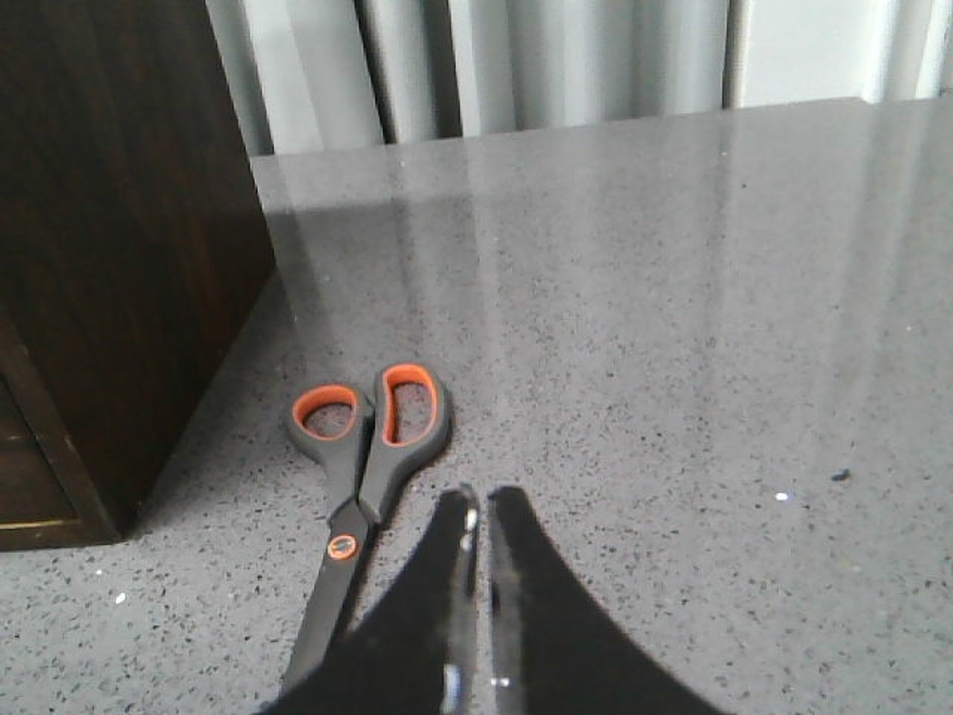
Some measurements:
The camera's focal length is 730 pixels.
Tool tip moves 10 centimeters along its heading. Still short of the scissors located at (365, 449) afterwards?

yes

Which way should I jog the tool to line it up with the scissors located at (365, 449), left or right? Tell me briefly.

Going by the photo, left.

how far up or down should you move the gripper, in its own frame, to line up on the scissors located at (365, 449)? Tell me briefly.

It's 8.7 centimeters down.

